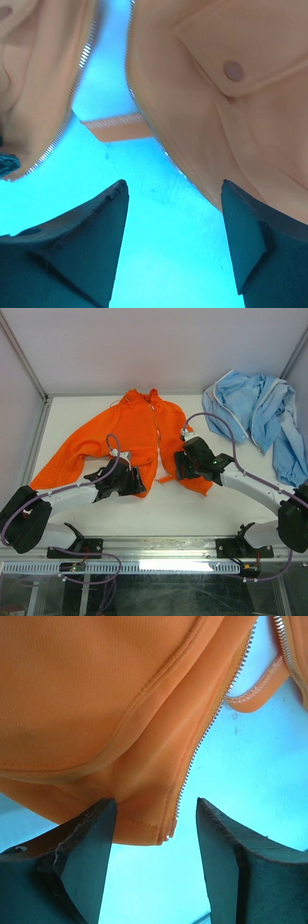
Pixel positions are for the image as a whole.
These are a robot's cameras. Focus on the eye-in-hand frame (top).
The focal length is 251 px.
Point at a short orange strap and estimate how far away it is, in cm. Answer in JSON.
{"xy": [115, 125], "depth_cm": 22.3}
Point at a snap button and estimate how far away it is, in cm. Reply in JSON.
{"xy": [232, 71], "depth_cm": 19.4}
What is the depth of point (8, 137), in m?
0.25
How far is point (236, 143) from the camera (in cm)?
20.5
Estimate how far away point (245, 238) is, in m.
0.10
